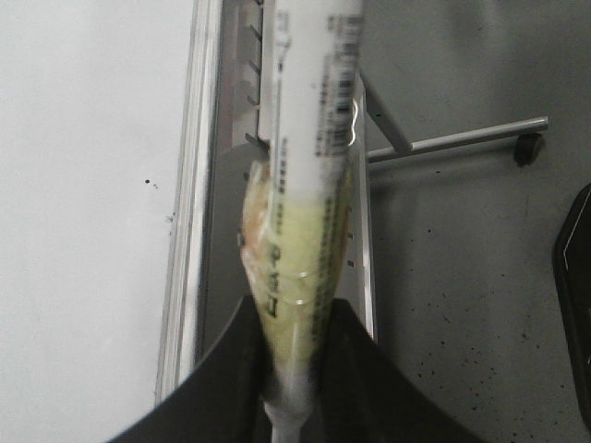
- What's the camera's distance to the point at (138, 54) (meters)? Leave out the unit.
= 0.30
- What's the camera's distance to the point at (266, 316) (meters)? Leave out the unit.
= 0.10
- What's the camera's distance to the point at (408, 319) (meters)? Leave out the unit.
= 1.04
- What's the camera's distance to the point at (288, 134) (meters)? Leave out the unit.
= 0.09
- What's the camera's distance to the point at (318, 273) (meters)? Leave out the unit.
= 0.11
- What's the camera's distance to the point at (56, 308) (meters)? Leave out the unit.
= 0.25
